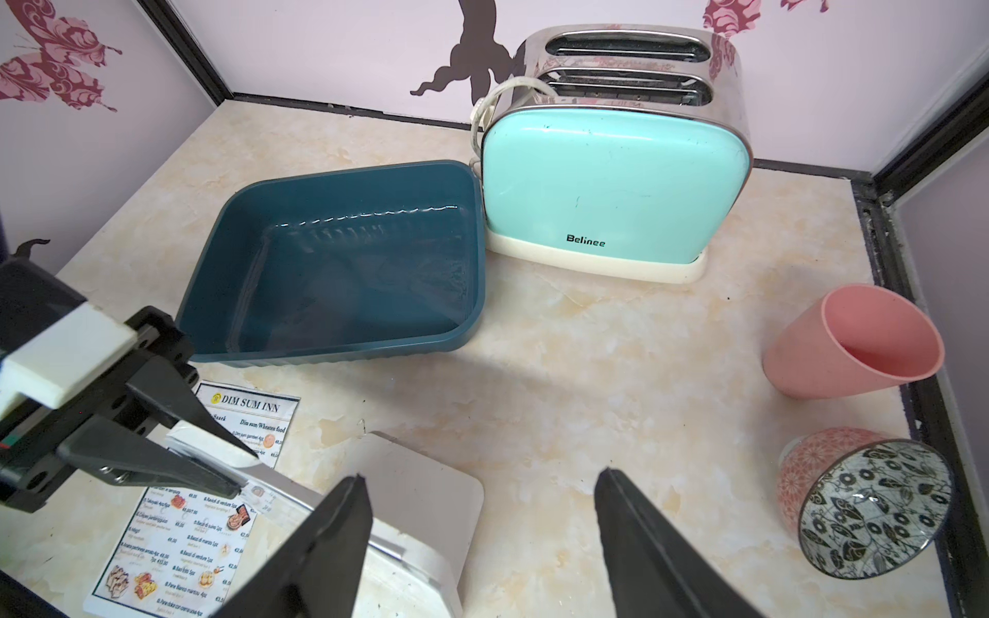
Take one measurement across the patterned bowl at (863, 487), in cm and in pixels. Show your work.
Real span ≈ 11.7 cm
Edges: (853, 579), (872, 432)
Span in pixels = √((872 - 853)² + (579 - 432)²) = 148 px
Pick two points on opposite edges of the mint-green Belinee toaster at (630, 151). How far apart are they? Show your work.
Real span ≈ 23.6 cm
Edges: (483, 139), (752, 161)
Span in pixels = √((752 - 483)² + (161 - 139)²) = 270 px
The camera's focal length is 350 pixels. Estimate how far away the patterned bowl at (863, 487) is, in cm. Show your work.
Distance = focal length · real span / span in pixels = 350 · 11.7 / 148 = 27.7 cm
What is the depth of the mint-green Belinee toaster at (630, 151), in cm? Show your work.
Distance = focal length · real span / span in pixels = 350 · 23.6 / 270 = 30.6 cm
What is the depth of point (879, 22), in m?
0.397
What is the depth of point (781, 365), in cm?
34.5
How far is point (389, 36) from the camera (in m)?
0.570
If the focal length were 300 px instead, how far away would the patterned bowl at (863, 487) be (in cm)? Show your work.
Distance = focal length · real span / span in pixels = 300 · 11.7 / 148 = 23.7 cm
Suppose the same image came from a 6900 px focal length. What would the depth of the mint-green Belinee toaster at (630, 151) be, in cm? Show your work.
Distance = focal length · real span / span in pixels = 6900 · 23.6 / 270 = 603.1 cm
